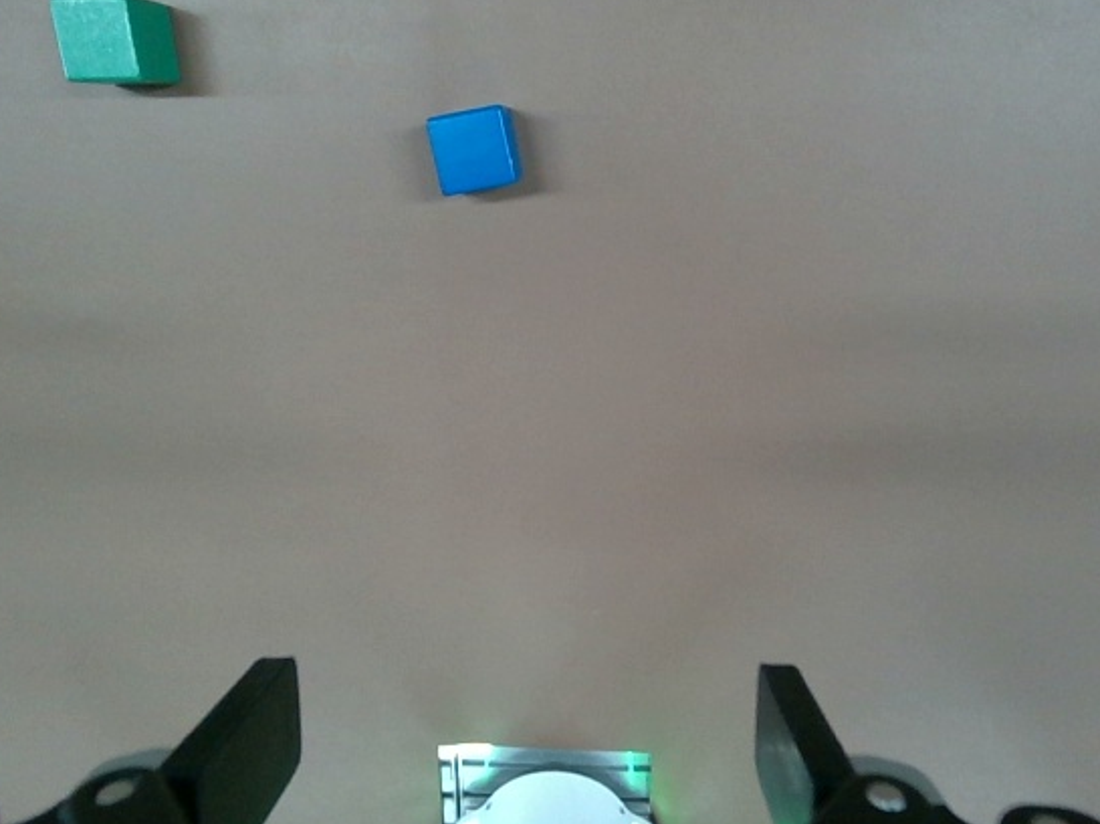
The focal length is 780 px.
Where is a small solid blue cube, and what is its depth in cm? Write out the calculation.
Pixel: (473, 150)
Edges: (433, 160), (516, 143)
Size in the image = sqrt((516 - 433)**2 + (160 - 143)**2) = 85 px
Physical size ~ 5.5 cm
Distance = focal length * physical size / size in the image = 780 * 5.5 / 85 = 50.5 cm
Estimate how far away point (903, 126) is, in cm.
53.0
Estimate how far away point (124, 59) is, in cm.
48.4
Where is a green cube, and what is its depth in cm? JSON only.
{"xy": [116, 39], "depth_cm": 48.1}
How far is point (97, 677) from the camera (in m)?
0.697
